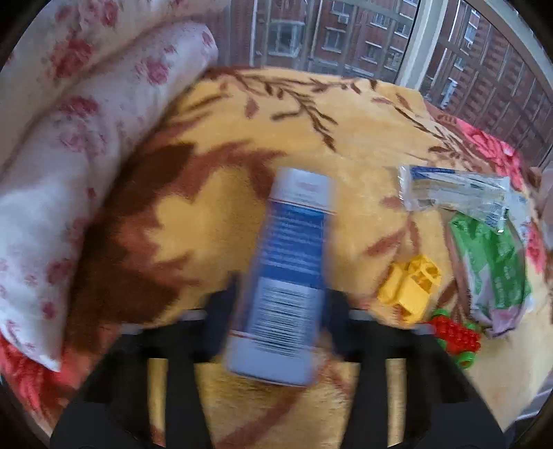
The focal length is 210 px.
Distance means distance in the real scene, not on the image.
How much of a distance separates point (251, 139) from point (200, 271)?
13.3cm

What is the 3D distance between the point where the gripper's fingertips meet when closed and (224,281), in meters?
0.04

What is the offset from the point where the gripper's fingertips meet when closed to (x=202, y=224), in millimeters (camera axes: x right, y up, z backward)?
(-59, 35, -29)

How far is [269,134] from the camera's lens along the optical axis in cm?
20.4

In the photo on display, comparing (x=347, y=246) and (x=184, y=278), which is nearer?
(x=184, y=278)

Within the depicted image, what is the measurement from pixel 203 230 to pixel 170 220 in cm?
3.1

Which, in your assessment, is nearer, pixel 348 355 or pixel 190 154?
pixel 348 355

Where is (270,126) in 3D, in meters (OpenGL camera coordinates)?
(-0.009, 0.106, -0.213)

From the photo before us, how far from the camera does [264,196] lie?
172mm

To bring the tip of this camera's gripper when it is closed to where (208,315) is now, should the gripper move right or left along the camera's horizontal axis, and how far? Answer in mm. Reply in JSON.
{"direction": "left", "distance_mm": 27}

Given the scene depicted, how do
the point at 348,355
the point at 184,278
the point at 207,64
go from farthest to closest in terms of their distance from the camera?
the point at 207,64
the point at 184,278
the point at 348,355

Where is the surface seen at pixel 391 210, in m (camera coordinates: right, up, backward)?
(0.106, 0.013, -0.177)

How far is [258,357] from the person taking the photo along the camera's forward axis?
6.5cm

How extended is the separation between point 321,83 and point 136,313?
43.6cm

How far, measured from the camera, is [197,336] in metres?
0.07

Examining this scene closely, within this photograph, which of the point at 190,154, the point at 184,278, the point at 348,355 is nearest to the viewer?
the point at 348,355

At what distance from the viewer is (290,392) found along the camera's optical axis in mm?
90

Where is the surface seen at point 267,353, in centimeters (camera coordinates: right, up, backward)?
(-0.4, -4.6, -6.6)

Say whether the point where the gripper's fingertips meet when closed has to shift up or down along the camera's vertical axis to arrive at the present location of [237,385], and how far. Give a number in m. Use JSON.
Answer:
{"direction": "down", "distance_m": 0.053}

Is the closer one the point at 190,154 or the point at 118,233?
the point at 118,233

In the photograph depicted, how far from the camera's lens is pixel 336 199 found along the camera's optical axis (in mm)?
174

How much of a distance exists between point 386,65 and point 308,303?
587 mm

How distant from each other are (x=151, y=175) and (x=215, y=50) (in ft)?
1.01

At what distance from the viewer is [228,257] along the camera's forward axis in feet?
0.49

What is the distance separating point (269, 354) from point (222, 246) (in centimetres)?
10.1

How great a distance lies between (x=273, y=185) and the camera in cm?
17.5

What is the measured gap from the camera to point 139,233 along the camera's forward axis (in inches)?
5.83
